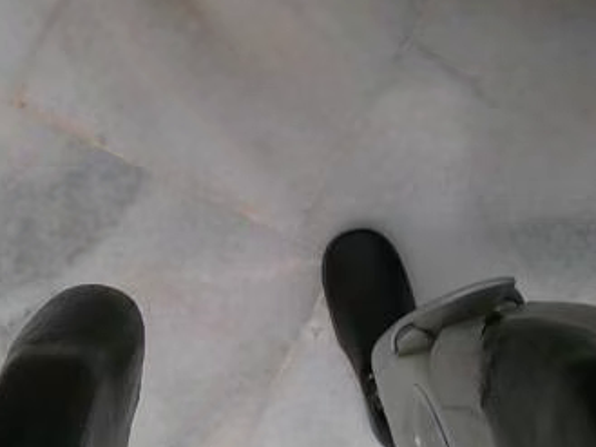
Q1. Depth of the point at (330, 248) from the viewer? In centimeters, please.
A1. Depth: 63.4 cm.

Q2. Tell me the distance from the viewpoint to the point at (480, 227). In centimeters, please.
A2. The camera is 64.3 cm from the point at (480, 227).

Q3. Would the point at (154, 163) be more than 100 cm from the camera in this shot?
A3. no

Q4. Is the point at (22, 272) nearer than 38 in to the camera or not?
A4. yes

